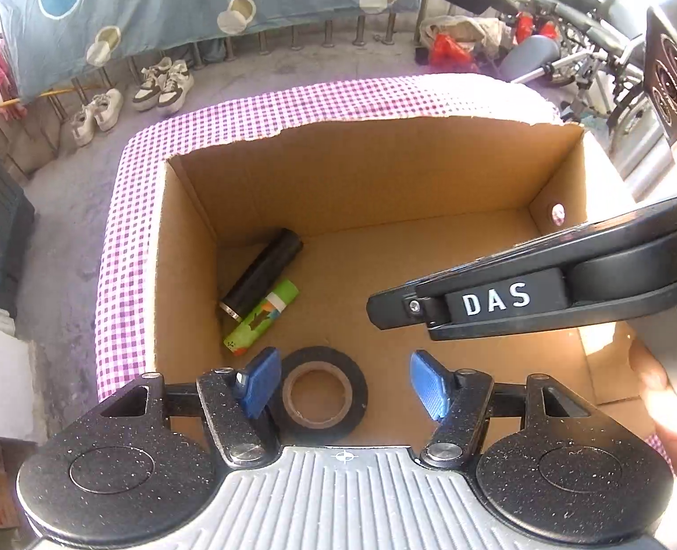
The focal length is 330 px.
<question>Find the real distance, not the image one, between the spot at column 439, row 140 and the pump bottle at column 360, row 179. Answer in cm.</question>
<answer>Not in view</answer>
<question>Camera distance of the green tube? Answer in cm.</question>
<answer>21.7 centimeters</answer>
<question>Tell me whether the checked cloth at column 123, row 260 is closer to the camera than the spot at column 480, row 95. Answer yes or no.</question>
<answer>Yes</answer>
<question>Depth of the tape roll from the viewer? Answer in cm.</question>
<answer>19.9 centimeters</answer>
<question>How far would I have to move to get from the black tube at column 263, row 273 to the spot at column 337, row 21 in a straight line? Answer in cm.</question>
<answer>140.2 centimeters</answer>
